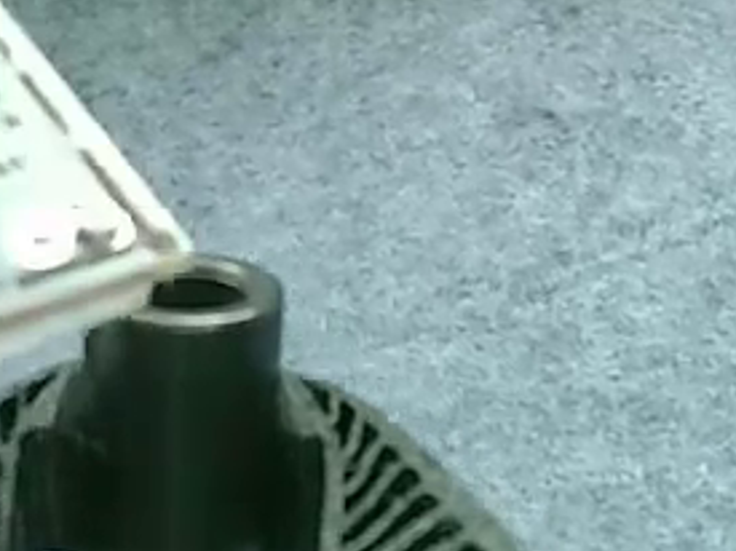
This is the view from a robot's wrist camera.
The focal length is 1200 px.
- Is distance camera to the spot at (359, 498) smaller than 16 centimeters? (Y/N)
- Y.
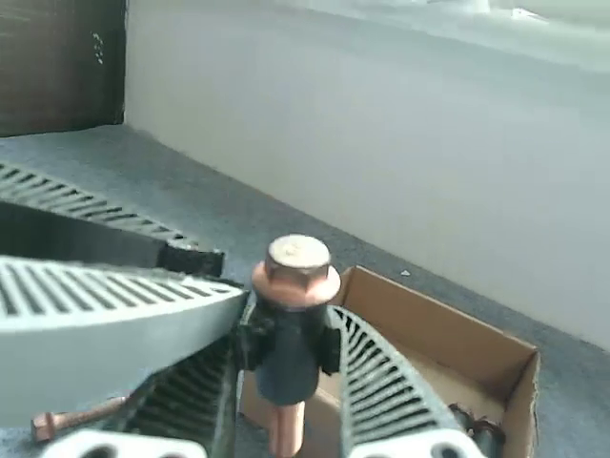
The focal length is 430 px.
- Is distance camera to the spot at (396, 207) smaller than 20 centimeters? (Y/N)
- N.
